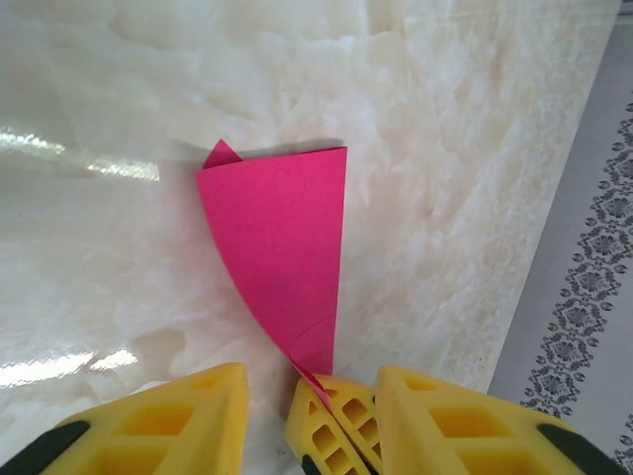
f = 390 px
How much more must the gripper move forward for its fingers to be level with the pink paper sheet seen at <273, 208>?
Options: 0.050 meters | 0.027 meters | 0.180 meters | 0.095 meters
0.095 meters
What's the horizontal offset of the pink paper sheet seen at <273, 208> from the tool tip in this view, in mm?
Left by 18 millimeters.
